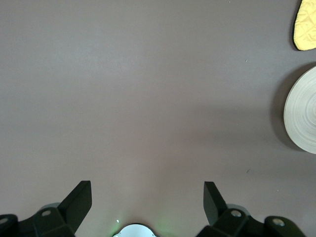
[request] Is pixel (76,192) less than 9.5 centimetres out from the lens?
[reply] no
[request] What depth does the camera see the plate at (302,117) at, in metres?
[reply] 0.616 metres
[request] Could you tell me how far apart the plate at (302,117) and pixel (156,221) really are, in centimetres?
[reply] 62.8 centimetres
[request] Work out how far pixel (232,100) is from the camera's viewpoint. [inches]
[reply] 24.7 inches
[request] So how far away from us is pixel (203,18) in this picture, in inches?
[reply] 22.7 inches
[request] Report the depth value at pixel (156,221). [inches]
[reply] 28.7 inches
